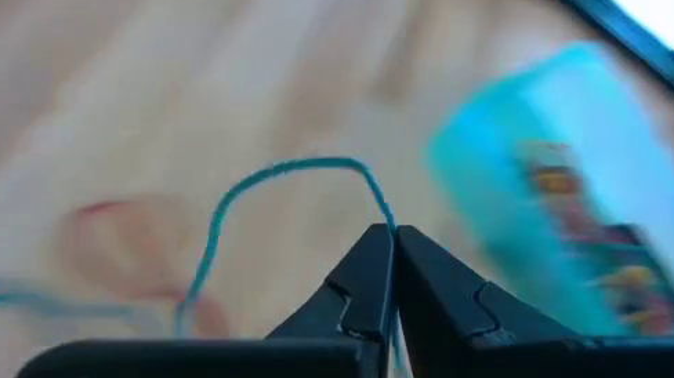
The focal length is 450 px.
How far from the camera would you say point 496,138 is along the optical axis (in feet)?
0.864

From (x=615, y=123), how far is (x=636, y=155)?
32 mm

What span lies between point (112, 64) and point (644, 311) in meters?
0.380

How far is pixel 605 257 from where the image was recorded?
0.324m

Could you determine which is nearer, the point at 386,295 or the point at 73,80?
the point at 386,295

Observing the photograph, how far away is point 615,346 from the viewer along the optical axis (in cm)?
3.5

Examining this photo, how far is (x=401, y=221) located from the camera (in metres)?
0.287

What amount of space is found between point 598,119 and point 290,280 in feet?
0.997

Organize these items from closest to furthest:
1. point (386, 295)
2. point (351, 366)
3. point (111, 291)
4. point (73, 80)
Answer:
point (351, 366) < point (386, 295) < point (111, 291) < point (73, 80)

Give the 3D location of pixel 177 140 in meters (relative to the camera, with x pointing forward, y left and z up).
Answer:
(0.240, 0.084, 0.026)

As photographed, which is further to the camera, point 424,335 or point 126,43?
point 126,43

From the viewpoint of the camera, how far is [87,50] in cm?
23.6

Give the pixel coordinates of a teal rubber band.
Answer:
(282, 171)

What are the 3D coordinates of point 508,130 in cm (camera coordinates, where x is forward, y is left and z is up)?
(36.7, -14.4, 4.9)

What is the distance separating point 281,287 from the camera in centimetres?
23.8

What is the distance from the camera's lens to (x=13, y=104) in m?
0.211

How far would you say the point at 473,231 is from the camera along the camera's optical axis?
0.312 meters

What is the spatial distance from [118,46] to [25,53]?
0.042 m
